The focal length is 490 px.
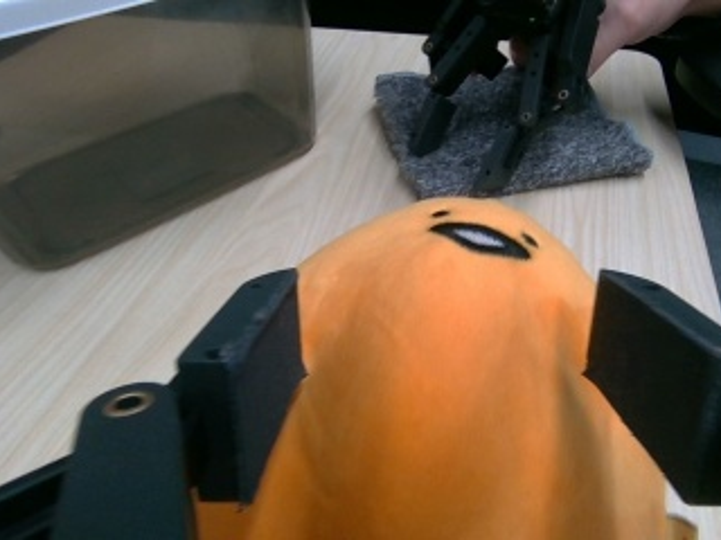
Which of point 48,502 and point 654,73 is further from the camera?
point 654,73

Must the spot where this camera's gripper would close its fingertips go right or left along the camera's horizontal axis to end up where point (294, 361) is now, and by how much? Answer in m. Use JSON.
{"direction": "left", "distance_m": 0.034}

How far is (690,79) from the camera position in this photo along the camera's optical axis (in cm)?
29.3

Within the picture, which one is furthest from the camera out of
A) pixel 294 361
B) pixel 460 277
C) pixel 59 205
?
pixel 59 205

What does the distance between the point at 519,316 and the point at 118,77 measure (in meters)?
0.214

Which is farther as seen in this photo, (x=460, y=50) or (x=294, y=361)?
(x=460, y=50)

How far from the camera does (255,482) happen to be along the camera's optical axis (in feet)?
0.261

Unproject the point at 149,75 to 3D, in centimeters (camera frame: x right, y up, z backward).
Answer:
(-10.0, 9.4, -24.2)

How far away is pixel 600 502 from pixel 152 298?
0.750 feet

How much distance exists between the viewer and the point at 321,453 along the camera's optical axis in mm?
109

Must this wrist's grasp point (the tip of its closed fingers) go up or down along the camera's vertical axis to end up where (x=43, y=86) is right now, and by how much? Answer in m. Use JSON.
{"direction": "up", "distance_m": 0.085}

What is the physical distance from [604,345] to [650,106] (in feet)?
1.080

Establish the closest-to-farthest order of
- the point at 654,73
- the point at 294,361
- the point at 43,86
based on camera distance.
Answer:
the point at 294,361
the point at 43,86
the point at 654,73

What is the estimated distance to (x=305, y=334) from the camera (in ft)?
0.443

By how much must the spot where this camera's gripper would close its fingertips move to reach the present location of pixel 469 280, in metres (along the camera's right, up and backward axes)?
(0.008, 0.004, -0.014)

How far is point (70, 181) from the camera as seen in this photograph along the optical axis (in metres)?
0.252

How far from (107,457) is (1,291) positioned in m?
0.269

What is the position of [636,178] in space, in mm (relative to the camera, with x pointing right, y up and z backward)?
(174, 58, -293)

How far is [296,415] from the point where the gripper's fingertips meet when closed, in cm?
4.5

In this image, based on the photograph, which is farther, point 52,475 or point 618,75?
point 618,75

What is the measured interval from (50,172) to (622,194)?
309 millimetres

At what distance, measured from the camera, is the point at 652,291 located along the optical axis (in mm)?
89

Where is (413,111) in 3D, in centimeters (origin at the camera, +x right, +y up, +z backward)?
(3.7, 10.9, -33.3)

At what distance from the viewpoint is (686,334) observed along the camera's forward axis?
0.237 ft

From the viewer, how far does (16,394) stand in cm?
22.8

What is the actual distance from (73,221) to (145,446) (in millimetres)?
247

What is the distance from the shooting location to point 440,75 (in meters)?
0.293
